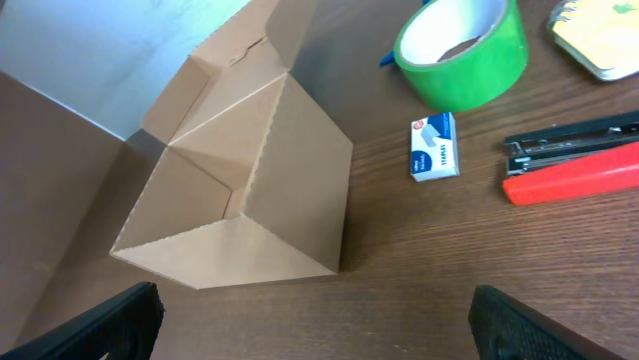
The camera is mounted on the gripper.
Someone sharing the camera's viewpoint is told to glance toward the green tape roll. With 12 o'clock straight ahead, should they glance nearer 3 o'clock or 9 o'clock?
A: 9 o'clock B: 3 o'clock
B
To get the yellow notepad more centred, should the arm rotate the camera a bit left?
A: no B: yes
A
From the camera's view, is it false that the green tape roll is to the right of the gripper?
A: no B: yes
A
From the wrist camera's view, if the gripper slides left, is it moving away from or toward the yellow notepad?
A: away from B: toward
A
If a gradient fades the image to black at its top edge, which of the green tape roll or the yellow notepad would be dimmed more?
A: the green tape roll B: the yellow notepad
B
